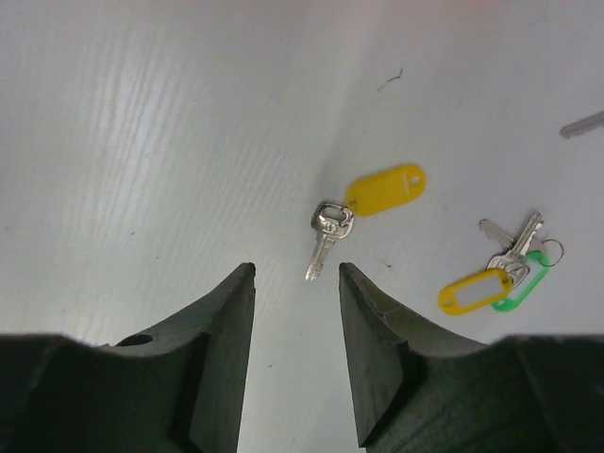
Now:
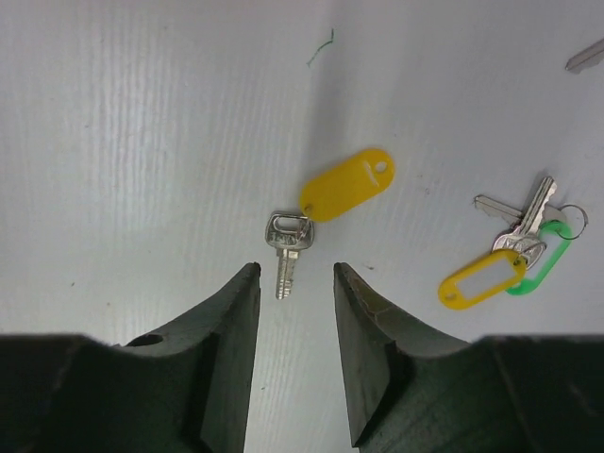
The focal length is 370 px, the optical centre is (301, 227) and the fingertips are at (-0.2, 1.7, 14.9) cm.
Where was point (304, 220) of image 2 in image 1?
[346, 212]
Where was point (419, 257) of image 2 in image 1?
[429, 263]
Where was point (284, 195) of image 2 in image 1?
[334, 189]
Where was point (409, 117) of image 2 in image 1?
[442, 146]
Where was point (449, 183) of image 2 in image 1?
[463, 205]
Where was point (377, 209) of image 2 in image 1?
[405, 216]
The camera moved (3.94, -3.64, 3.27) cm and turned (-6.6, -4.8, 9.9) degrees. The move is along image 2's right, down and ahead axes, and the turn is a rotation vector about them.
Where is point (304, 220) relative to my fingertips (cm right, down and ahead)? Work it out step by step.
Same point in image 1: (346, 212)
Lens distortion: small
With the camera's turn undone = (346, 212) rotated by (6.6, 4.8, -9.9) degrees = (371, 158)
Disparity in x = 371 − 304 = 67 px
Pixels from centre = 371 − 301 = 70 px
Depth = (focal length × move right − pixels from centre × move ahead) ÷ disparity = (370 × 3.94 − 70 × 3.27) ÷ 67 = (1457.8 − 228.9) ÷ 67 = 1228.9 ÷ 67 = 18.3 cm
Right of the camera = (x − centre x) × depth ÷ focal length = (304 − 301) × 18.3 ÷ 370 = 0.1 cm
Down from the camera = (y − centre y) × depth ÷ focal length = (220 − 227) × 18.3 ÷ 370 = -0.3 cm
Offset = (right, down, depth) − fingertips = (0.1, -0.3, 18.3) − (-0.2, 1.7, 14.9) = (0.3, -2.0, 3.4) cm
Between the fingers? no
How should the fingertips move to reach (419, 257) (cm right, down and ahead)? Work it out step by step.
Same point in image 1: (429, 263)
Lens distortion: small
With the camera's turn undone = (429, 263) rotated by (6.6, 4.8, -9.9) degrees = (465, 195)
Disparity in y = 195 − 257 = -62 px
Pixels from centre = 195 − 227 = -32 px
Depth = (focal length × move down − pixels from centre × move ahead) ÷ disparity = (370 × (-3.64) − (-32) × 3.27) ÷ (-62) = (-1346.8 − (-104.64)) ÷ (-62) = -1242.16 ÷ (-62) = 20.0 cm
Right of the camera = (x − centre x) × depth ÷ focal length = (419 − 301) × 20.0 ÷ 370 = 6.4 cm
Down from the camera = (y − centre y) × depth ÷ focal length = (257 − 227) × 20.0 ÷ 370 = 1.6 cm
Offset = (right, down, depth) − fingertips = (6.4, 1.6, 20.0) − (-0.2, 1.7, 14.9) = (6.6, -0.1, 5.1) cm
Between the fingers? no
